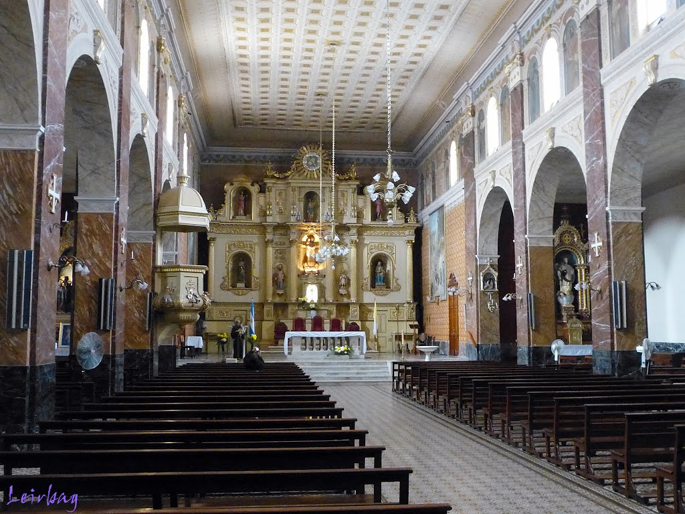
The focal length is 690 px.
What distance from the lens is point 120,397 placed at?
787 centimetres

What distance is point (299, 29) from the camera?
18688 millimetres

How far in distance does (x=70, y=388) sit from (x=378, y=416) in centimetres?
515

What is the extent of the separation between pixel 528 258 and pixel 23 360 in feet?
41.4

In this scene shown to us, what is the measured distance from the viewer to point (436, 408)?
13.2m

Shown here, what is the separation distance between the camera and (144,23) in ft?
50.8

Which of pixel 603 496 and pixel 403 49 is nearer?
pixel 603 496

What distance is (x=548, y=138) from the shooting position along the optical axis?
16156 millimetres

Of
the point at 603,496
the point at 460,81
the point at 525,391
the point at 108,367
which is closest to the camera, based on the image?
the point at 603,496

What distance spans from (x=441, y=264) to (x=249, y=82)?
31.8 ft

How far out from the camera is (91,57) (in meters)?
10.9

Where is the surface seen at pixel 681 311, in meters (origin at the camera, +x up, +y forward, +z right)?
(-1.73, 21.95, 10.76)

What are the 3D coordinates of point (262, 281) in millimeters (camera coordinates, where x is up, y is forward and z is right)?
(-1004, 28422, -3287)

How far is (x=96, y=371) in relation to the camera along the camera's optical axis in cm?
1218

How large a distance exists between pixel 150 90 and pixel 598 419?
12458 mm

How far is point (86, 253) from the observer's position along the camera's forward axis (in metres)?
12.4

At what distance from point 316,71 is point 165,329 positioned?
9.99m

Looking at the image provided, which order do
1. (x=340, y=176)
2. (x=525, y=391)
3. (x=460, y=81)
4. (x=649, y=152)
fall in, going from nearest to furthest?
1. (x=525, y=391)
2. (x=649, y=152)
3. (x=460, y=81)
4. (x=340, y=176)

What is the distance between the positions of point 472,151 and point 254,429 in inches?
691

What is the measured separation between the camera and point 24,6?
791 centimetres

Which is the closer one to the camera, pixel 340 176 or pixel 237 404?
pixel 237 404

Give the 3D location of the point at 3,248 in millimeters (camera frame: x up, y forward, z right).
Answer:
(100, 8242, -4048)

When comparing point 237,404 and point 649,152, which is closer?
point 237,404
